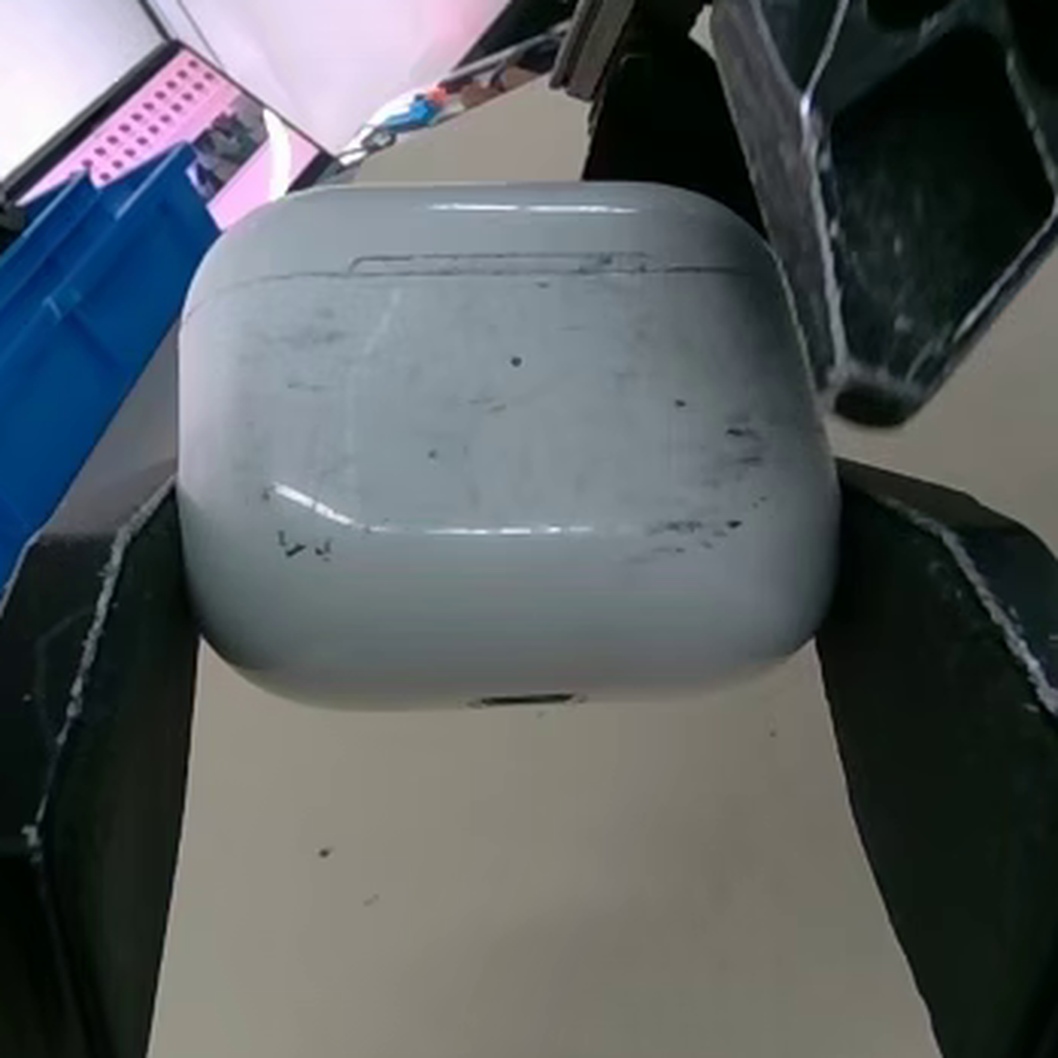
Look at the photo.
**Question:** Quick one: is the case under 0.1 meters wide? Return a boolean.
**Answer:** true

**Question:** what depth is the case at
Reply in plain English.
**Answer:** From where the picture was taken, the case is about 0.085 meters away.

